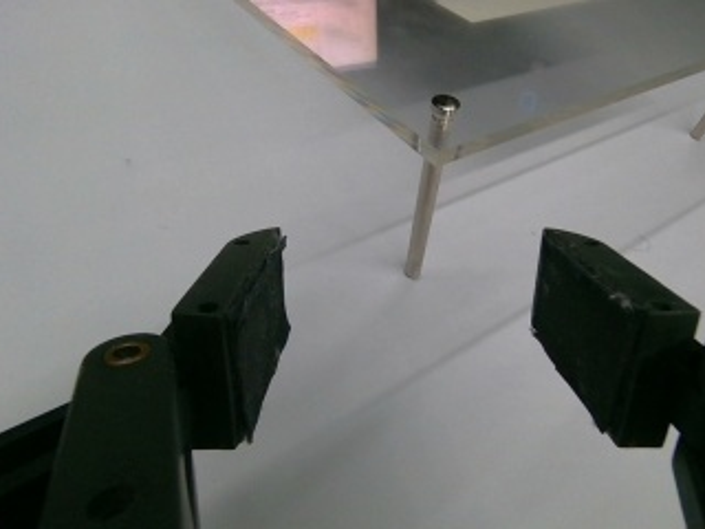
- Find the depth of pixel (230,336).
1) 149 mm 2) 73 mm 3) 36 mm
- 2
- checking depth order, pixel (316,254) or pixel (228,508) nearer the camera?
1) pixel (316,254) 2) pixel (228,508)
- 2
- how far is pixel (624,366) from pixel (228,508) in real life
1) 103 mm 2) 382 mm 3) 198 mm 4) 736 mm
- 1
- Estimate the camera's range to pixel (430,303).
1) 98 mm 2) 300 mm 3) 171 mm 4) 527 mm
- 3
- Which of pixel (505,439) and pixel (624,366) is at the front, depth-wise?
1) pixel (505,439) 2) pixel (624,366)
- 2
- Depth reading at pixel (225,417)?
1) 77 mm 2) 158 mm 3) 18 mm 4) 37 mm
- 1
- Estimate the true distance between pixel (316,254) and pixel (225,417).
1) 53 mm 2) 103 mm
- 2
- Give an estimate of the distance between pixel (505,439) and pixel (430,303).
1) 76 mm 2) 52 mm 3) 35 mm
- 2
